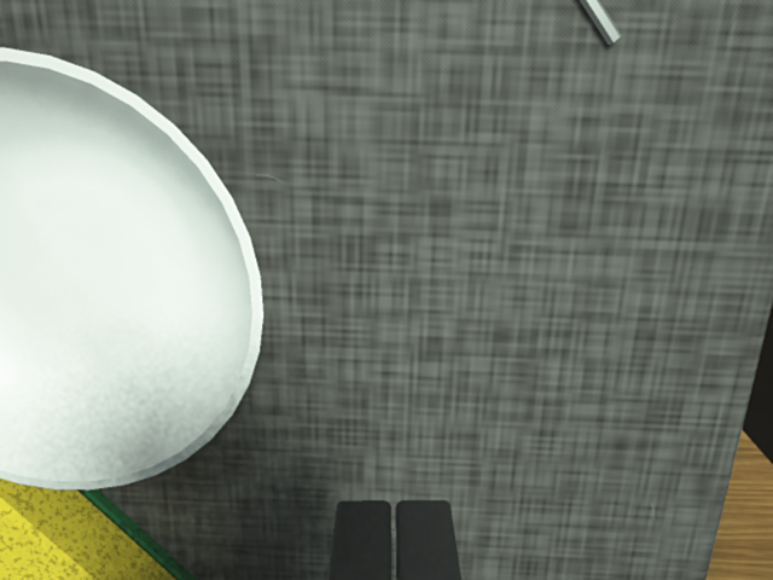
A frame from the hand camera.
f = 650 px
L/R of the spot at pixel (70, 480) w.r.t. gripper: left
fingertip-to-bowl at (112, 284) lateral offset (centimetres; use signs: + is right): -9
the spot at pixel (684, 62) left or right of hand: right
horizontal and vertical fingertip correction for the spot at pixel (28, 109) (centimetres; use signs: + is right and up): -10, +7
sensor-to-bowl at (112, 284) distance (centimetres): 21
